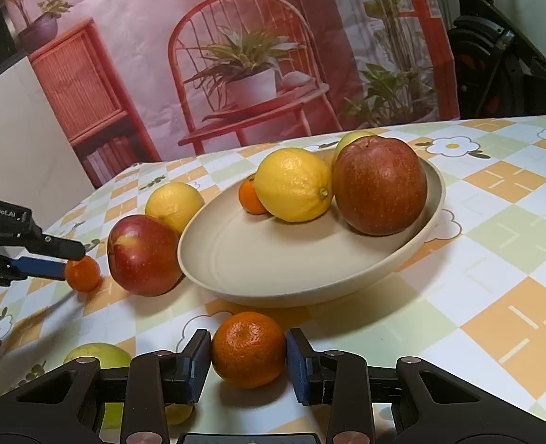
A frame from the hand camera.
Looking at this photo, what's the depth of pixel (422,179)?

I'd say 203 mm.

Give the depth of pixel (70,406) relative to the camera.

It's 57 mm away.

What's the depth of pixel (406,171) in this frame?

195 mm.

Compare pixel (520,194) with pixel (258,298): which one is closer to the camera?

pixel (258,298)

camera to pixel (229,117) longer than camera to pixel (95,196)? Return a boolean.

true

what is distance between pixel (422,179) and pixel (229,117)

Around 815 mm, point to point.

